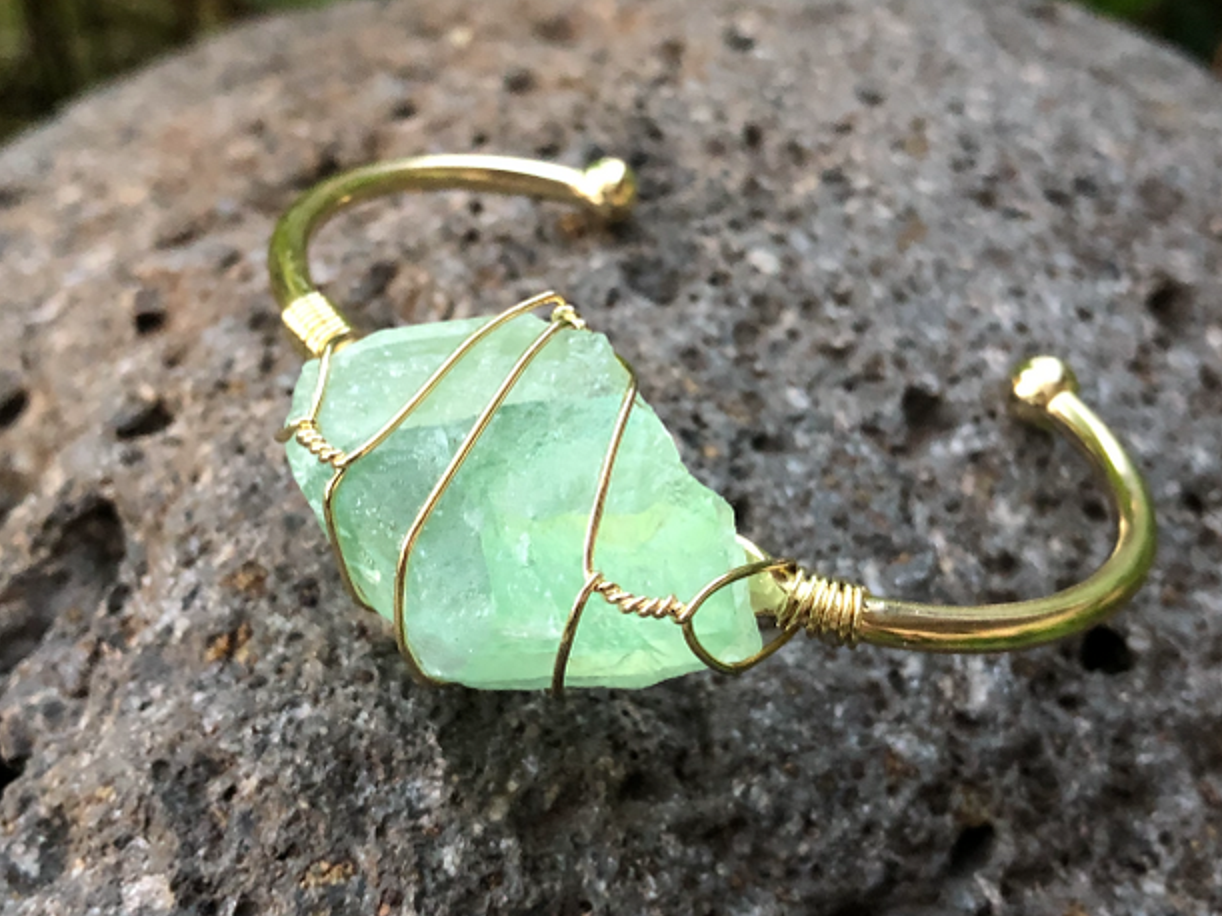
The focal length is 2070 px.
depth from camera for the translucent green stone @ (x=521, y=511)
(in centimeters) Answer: 14.6 cm
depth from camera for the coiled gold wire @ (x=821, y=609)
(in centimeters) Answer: 14.5 cm
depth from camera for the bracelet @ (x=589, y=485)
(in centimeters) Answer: 14.6 cm
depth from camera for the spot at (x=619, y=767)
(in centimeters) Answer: 14.9 cm
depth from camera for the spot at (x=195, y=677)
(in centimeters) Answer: 14.9 cm
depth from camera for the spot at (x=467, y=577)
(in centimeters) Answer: 14.4 cm
